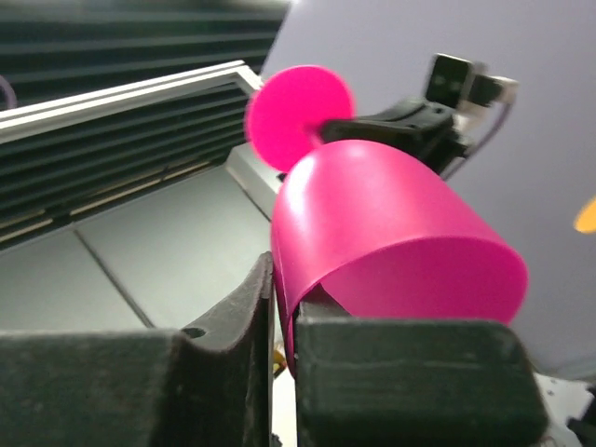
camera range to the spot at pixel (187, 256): 110.7 inches
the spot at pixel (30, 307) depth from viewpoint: 89.8 inches
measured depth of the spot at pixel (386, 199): 4.3 inches
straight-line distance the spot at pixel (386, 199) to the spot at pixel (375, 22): 24.2 inches
